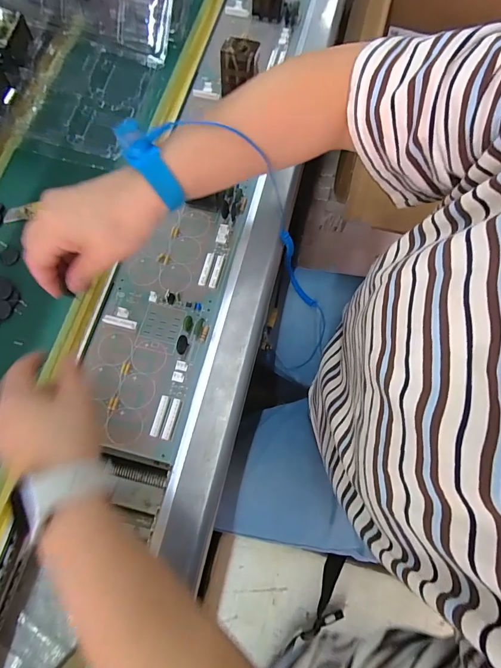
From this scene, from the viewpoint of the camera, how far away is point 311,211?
2.673ft

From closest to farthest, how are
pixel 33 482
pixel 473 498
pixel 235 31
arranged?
1. pixel 473 498
2. pixel 33 482
3. pixel 235 31

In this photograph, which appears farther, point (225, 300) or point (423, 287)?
point (225, 300)

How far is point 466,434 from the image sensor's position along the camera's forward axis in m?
0.195

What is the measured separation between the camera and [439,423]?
20.9 centimetres

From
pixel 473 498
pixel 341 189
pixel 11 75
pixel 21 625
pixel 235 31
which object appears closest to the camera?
pixel 473 498

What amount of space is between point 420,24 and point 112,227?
0.764 metres

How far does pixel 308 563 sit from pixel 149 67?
0.712 metres

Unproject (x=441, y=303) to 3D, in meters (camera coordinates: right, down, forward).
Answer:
(0.122, -0.019, 0.231)

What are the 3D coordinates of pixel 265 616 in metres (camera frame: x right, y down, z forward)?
(0.020, 0.386, 0.496)

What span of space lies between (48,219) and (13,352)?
18.5cm

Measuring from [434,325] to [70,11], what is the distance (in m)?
0.585

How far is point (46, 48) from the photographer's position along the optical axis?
456 mm

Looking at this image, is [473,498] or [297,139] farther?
[297,139]

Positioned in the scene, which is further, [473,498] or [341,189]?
[341,189]

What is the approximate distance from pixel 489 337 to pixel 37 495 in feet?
0.916

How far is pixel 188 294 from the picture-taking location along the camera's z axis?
0.398 metres

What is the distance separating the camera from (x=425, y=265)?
24.9 centimetres

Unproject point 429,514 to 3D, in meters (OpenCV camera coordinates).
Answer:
(0.101, 0.102, 0.204)

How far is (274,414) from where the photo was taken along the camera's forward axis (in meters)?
0.542

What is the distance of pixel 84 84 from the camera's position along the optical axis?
17.57 inches

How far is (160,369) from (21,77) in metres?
0.387

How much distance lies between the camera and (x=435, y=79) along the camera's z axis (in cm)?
24.4
